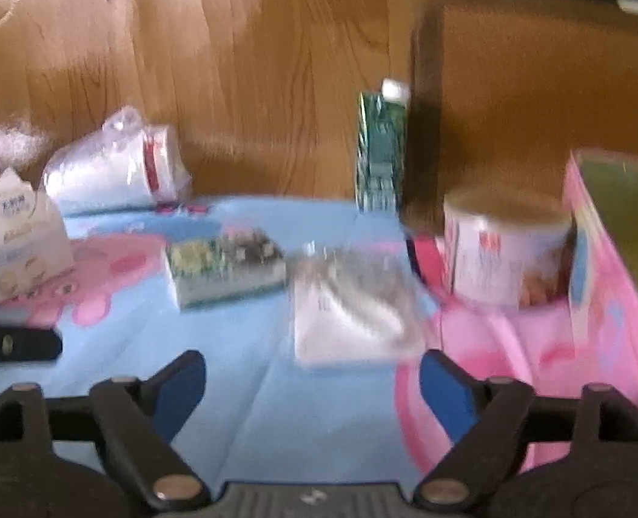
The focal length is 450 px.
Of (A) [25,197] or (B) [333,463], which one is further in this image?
(A) [25,197]

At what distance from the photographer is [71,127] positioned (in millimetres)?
570

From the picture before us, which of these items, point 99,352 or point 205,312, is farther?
point 205,312

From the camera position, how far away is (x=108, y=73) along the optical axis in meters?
0.529

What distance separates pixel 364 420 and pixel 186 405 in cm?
9.4

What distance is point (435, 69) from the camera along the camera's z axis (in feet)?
1.447

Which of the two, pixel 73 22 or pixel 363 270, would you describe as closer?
pixel 363 270

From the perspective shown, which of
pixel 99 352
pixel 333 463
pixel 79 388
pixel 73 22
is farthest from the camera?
pixel 73 22

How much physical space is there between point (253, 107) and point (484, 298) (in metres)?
0.373

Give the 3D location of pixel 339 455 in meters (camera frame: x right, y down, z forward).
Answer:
(0.008, 0.078, 0.166)

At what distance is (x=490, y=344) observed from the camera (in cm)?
22.2

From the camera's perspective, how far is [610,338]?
14.9cm

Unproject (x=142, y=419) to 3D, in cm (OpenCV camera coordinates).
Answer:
(-3.2, 3.0, 7.5)

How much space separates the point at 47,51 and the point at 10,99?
115 mm

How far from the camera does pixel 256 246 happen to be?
0.303 metres

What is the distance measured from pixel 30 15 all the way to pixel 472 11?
609mm

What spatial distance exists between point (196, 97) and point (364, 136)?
22.9 centimetres

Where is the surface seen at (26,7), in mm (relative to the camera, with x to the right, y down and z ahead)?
(-439, -378, 496)

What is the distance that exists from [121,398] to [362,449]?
115mm

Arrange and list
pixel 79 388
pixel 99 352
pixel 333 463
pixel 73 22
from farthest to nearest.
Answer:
pixel 73 22, pixel 99 352, pixel 79 388, pixel 333 463

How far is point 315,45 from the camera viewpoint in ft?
1.539

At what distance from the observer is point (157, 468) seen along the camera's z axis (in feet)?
0.198

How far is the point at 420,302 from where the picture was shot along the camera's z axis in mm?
269
